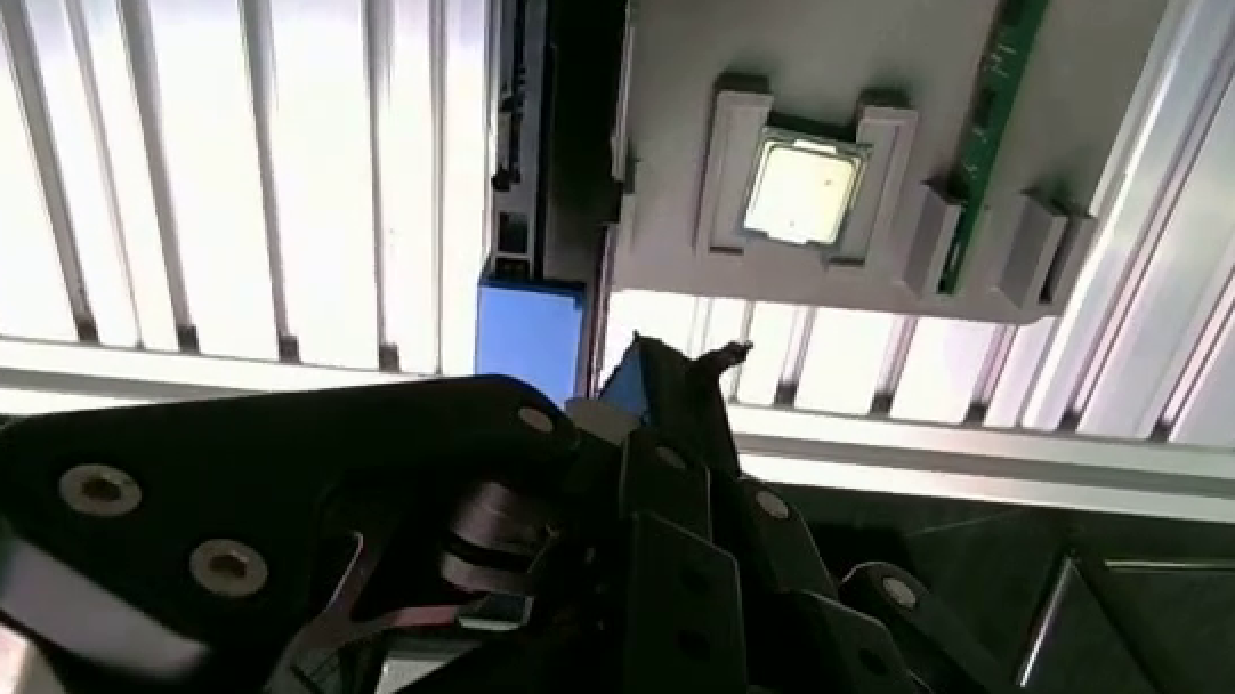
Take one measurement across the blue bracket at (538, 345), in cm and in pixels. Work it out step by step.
Physical size ≈ 2.0 cm
Endpoints: (477, 338), (579, 350)
Size in pixels = √((579 − 477)² + (350 − 338)²) = 103 px
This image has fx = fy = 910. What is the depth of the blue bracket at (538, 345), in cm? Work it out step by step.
Depth = focal length × physical size ÷ size in pixels = 910 × 2.0 ÷ 103 = 17.7 cm
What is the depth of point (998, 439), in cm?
37.0
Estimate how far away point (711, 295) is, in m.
0.33
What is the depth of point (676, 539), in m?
0.10
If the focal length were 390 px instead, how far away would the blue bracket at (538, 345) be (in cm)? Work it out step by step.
Depth = focal length × physical size ÷ size in pixels = 390 × 2.0 ÷ 103 = 7.6 cm
